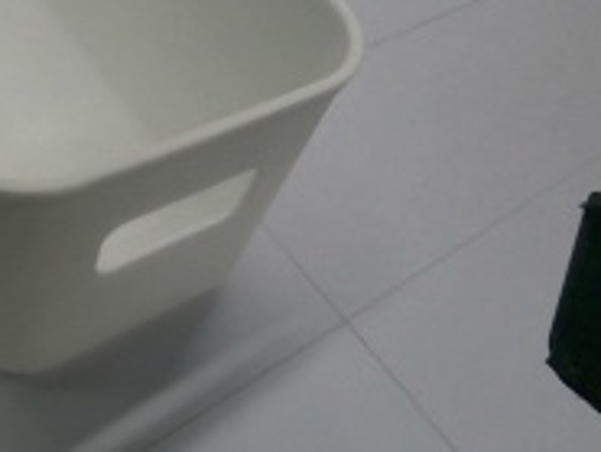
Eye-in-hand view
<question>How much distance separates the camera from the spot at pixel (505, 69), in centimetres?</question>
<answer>33.3 cm from the camera.</answer>
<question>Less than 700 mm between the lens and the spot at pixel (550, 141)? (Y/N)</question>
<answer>Y</answer>
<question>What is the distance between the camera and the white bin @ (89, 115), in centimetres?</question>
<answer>24.2 cm.</answer>
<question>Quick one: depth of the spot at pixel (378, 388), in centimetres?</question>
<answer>Maybe 21.8 cm.</answer>
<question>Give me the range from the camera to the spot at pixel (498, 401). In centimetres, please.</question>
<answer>Roughly 23.0 cm from the viewpoint.</answer>
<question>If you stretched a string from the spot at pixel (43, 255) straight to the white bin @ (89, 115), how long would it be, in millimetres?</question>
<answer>Somewhere around 126 mm.</answer>
